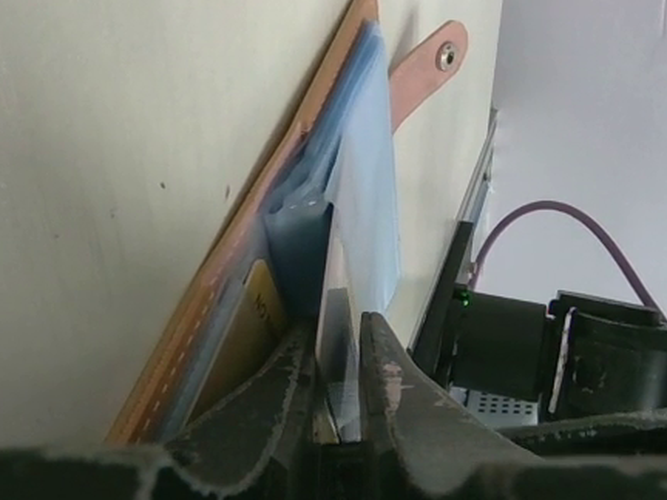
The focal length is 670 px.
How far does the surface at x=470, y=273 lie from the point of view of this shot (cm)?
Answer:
52
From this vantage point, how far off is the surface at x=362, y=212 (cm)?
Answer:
16
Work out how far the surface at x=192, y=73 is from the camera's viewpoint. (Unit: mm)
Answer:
102
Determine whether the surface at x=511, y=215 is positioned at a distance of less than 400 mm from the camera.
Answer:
No
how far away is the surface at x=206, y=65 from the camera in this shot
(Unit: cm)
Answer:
10
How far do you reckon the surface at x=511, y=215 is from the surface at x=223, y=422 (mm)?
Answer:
655
